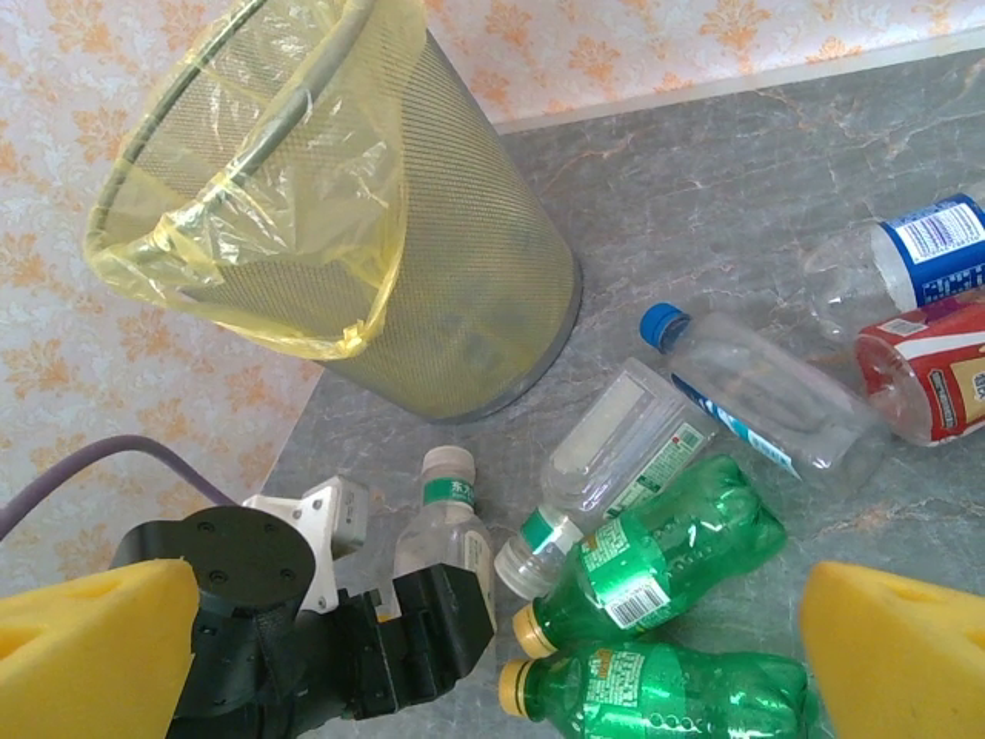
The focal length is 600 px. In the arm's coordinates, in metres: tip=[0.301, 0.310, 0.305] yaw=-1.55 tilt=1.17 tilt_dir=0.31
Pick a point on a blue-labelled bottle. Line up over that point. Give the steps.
Blue-labelled bottle: at (931, 247)
Spot straight below the gripper: (834, 725)
Offset right in the picture ≈ 0.119 m
Offset up in the picture ≈ 0.205 m
Picture right, in the arm's axes = (cos(yaw), sin(yaw)) = (cos(-1.55), sin(-1.55)) = (0.021, -1.000)
Picture up, in the arm's axes = (-sin(yaw), cos(yaw)) = (1.000, 0.021)
Move = offset right · picture right + offset up · picture up = 0.119 · (0.021, -1.000) + 0.205 · (1.000, 0.021) = (0.207, -0.115) m
Goal = tip + move = (0.301, 0.310) + (0.207, -0.115) = (0.508, 0.195) m
Distance to move = √(0.207² + (-0.115)²) = 0.237 m
Lined up before moving (within 0.02 m)? 0.237 ≥ 0.02, so no
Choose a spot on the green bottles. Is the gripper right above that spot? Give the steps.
Green bottles: at (662, 562)
Spot straight below the gripper: (834, 725)
Offset right in the picture ≈ -0.052 m
Offset up in the picture ≈ 0.072 m
Picture right, in the arm's axes = (cos(yaw), sin(yaw)) = (cos(-1.55), sin(-1.55)) = (0.021, -1.000)
Picture up, in the arm's axes = (-sin(yaw), cos(yaw)) = (1.000, 0.021)
Move = offset right · picture right + offset up · picture up = -0.052 · (0.021, -1.000) + 0.072 · (1.000, 0.021) = (0.071, 0.054) m
Goal = tip + move = (0.301, 0.310) + (0.071, 0.054) = (0.372, 0.364) m
Distance to move = √(0.071² + 0.054²) = 0.089 m
Lined up (within 0.02 m)? 0.089 ≥ 0.02, so no
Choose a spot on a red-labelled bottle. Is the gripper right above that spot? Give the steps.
Red-labelled bottle: at (939, 362)
Spot straight below the gripper: (834, 725)
Offset right in the picture ≈ 0.097 m
Offset up in the picture ≈ 0.134 m
Picture right, in the arm's axes = (cos(yaw), sin(yaw)) = (cos(-1.55), sin(-1.55)) = (0.021, -1.000)
Picture up, in the arm's axes = (-sin(yaw), cos(yaw)) = (1.000, 0.021)
Move = offset right · picture right + offset up · picture up = 0.097 · (0.021, -1.000) + 0.134 · (1.000, 0.021) = (0.136, -0.094) m
Goal = tip + move = (0.301, 0.310) + (0.136, -0.094) = (0.437, 0.216) m
Distance to move = √(0.136² + (-0.094)²) = 0.165 m
Lined up (within 0.02 m)? 0.165 ≥ 0.02, so no
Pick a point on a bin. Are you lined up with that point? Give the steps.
Bin: at (462, 307)
Spot straight below the gripper: (834, 725)
Offset right in the picture ≈ -0.139 m
Offset up in the picture ≈ 0.243 m
Picture right, in the arm's axes = (cos(yaw), sin(yaw)) = (cos(-1.55), sin(-1.55)) = (0.021, -1.000)
Picture up, in the arm's axes = (-sin(yaw), cos(yaw)) = (1.000, 0.021)
Move = offset right · picture right + offset up · picture up = -0.139 · (0.021, -1.000) + 0.243 · (1.000, 0.021) = (0.240, 0.144) m
Goal = tip + move = (0.301, 0.310) + (0.240, 0.144) = (0.541, 0.454) m
Distance to move = √(0.240² + 0.144²) = 0.280 m
Lined up (within 0.02 m)? 0.280 ≥ 0.02, so no
